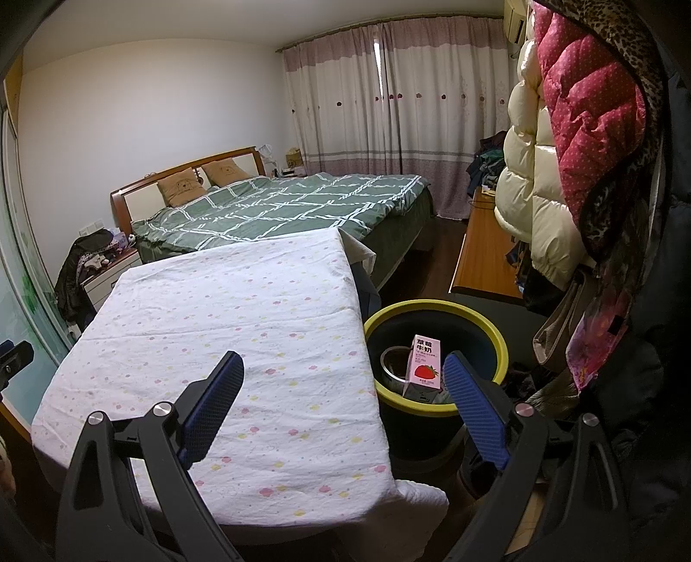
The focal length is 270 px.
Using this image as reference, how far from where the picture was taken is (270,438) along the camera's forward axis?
0.218 m

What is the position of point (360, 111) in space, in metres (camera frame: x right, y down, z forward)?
(0.218, -2.093, 2.757)

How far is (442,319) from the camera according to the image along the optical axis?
456 millimetres

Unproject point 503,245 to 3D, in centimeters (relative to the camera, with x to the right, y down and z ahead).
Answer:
(63.9, -14.7, 91.0)

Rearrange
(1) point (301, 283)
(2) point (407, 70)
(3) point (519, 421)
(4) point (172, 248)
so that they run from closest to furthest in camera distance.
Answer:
(3) point (519, 421), (1) point (301, 283), (4) point (172, 248), (2) point (407, 70)

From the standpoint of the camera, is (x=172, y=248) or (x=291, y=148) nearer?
(x=172, y=248)

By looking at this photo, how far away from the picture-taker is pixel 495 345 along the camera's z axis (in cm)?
35.7

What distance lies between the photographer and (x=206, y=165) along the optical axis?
2.410m

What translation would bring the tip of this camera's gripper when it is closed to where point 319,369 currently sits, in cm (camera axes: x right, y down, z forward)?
(-2.8, 6.3, 16.3)

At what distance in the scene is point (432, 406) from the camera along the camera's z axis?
10.94 inches

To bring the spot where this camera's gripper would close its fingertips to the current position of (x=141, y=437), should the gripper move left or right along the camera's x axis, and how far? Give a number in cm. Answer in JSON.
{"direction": "left", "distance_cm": 6.1}

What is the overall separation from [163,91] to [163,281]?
2.708m

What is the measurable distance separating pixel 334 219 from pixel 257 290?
85.8 centimetres

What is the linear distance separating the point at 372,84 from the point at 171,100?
2294 mm

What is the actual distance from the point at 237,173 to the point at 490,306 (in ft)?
9.264

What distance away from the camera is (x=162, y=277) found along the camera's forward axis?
1.799 feet

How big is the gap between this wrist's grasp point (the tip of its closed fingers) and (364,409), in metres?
0.145

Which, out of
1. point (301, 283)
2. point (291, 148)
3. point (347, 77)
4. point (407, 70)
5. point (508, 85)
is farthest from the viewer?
point (291, 148)

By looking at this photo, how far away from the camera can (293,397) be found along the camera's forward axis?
262 millimetres

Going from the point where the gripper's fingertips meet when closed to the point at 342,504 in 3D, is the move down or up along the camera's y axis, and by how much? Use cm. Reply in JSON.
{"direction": "down", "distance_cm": 14.2}

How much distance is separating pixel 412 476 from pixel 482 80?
3285 mm

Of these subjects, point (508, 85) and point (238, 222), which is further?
point (508, 85)

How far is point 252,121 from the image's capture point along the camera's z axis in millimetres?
2817

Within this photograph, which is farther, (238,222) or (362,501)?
(238,222)

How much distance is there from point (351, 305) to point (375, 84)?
10.481 ft

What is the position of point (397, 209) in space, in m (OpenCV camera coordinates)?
(0.311, -0.421, 1.467)

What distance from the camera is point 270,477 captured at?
0.597 ft
